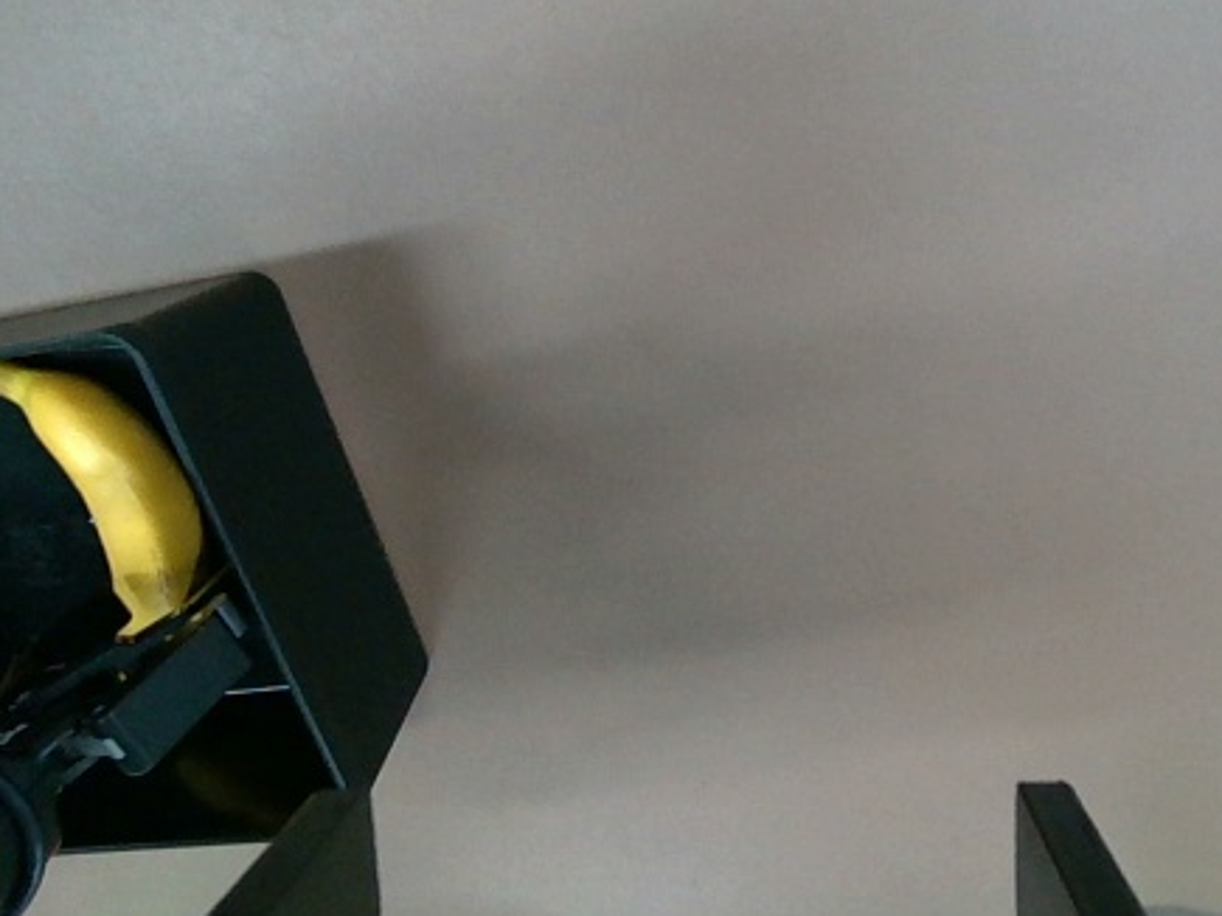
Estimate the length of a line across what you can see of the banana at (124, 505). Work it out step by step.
Real span ≈ 11.6 cm
Edge pixels: (52, 373), (179, 607)
Span in pixels = sqrt((179 - 52)^2 + (607 - 373)^2) = 266 px
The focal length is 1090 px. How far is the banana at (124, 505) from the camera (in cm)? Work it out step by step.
Distance from the camera = focal length * real span / span in pixels = 1090 * 11.6 / 266 = 47.5 cm
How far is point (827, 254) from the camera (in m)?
0.43
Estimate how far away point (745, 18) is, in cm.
40.1
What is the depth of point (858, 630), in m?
0.51
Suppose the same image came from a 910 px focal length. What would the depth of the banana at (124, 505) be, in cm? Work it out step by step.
Distance from the camera = focal length * real span / span in pixels = 910 * 11.6 / 266 = 39.7 cm
